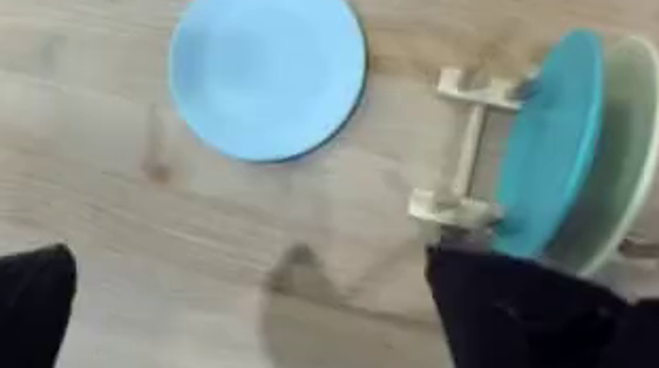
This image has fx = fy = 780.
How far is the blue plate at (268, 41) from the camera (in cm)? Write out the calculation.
Actual size ≈ 11.3 cm
Edge pixels: (170, 63), (365, 63)
Apparent size = 365 − 170 = 195 px
Depth = focal length × actual size ÷ apparent size = 780 × 11.3 ÷ 195 = 45.2 cm
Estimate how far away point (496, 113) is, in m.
0.425
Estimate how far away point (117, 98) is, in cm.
47.0
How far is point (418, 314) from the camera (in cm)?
42.7
